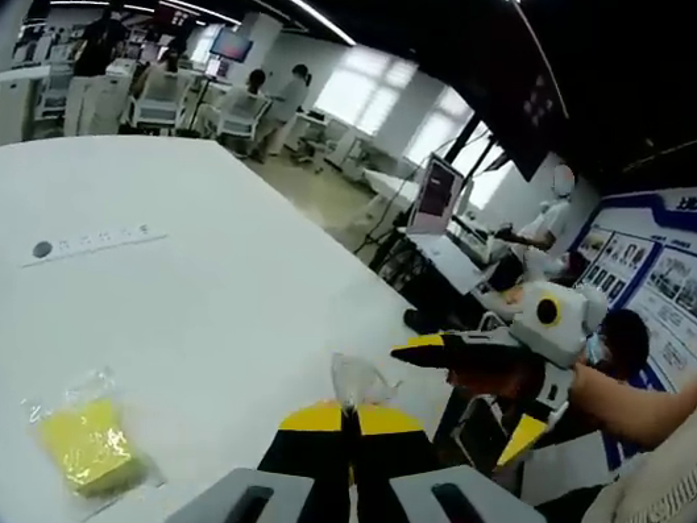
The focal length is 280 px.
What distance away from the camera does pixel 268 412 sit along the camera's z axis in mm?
297

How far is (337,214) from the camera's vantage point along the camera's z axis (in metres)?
3.41

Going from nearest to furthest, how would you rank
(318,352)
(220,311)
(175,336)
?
1. (175,336)
2. (220,311)
3. (318,352)

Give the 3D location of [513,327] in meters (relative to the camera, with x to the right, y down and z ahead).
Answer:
(0.163, 0.064, 0.236)

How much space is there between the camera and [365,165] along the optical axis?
478.8 cm

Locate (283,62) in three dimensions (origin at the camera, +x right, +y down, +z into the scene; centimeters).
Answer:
(-148.2, -459.7, 511.8)

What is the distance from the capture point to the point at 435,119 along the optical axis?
4247mm

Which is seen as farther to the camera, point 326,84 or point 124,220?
point 326,84

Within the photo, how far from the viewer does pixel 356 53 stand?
4.51 m

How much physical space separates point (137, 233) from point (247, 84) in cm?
288.2

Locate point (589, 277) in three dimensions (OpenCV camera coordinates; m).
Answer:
(2.858, 0.153, 2.385)

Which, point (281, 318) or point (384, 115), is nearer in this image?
point (281, 318)

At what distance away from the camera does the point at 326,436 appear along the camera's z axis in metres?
0.07

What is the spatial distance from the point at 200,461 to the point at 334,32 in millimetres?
6480

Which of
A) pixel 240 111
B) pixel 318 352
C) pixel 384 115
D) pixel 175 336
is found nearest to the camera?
pixel 175 336

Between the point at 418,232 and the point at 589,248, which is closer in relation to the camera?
the point at 418,232

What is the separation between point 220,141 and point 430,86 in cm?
366.2

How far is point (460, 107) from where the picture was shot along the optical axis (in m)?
4.02

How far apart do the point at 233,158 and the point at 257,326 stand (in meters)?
0.78

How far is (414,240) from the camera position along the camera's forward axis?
78.1 centimetres

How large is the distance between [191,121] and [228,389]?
13.065 feet

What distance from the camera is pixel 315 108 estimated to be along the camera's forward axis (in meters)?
5.08

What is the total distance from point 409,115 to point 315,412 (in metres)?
5.19
